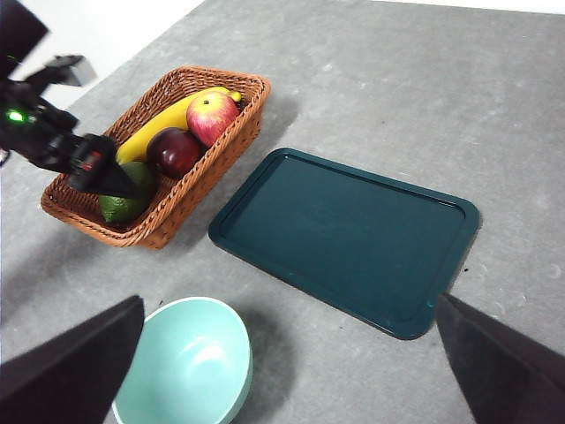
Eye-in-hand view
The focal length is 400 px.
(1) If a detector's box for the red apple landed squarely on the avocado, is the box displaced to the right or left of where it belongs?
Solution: Left.
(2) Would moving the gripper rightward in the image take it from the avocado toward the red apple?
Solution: Yes.
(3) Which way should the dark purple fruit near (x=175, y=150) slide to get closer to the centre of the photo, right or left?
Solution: Right.
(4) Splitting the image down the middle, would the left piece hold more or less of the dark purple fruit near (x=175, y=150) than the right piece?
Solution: More.
